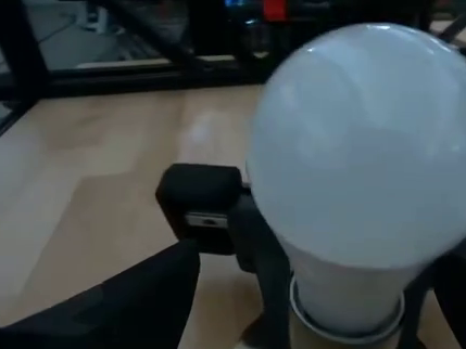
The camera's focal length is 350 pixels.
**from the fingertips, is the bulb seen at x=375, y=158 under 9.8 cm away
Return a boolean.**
True

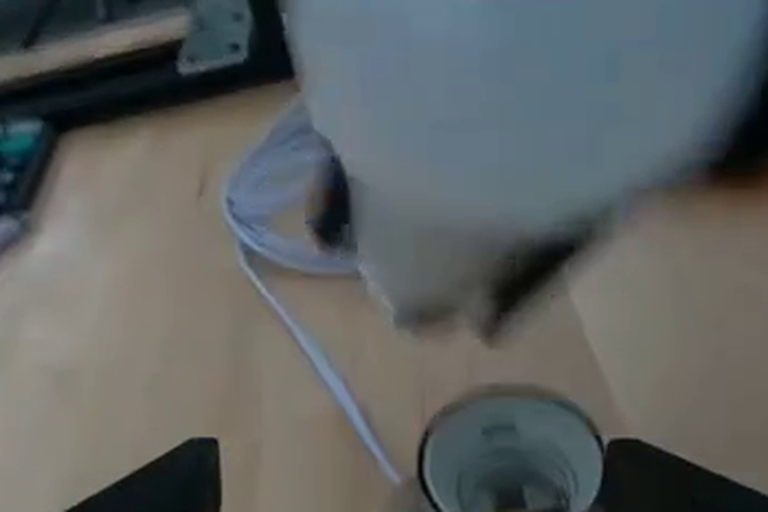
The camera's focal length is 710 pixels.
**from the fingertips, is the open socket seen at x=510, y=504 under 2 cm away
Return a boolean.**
False

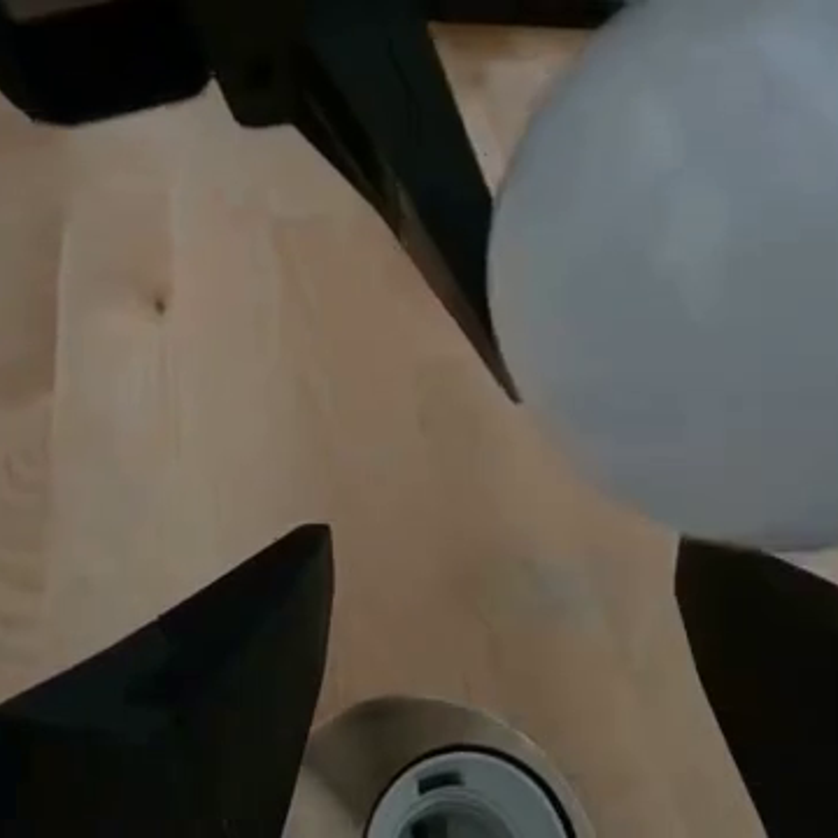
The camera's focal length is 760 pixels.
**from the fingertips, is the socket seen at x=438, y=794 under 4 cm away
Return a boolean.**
False

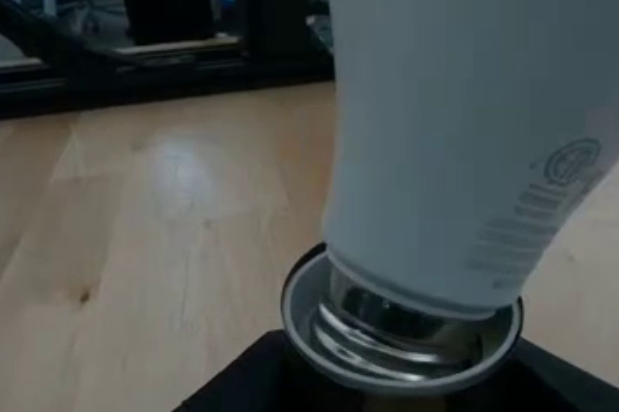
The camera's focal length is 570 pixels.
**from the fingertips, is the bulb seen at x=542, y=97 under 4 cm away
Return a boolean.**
False

